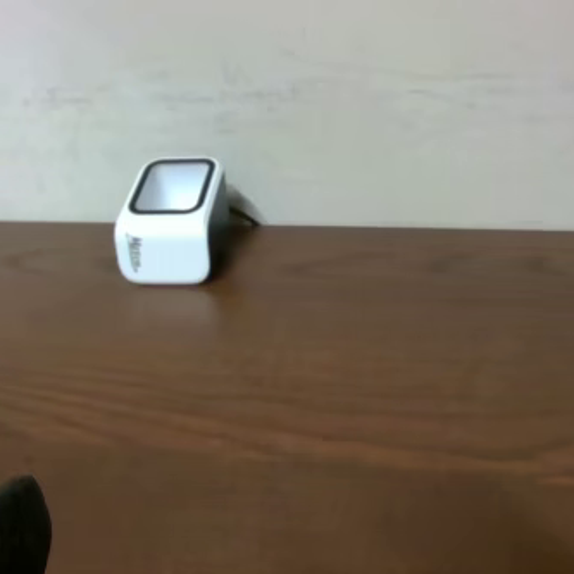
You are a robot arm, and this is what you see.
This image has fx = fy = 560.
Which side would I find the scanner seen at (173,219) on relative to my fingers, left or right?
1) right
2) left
2)
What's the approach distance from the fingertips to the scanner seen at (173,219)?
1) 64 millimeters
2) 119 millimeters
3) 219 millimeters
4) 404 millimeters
4)
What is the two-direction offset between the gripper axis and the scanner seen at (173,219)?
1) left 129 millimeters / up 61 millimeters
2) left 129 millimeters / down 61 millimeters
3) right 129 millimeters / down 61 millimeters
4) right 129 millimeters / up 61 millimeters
2)
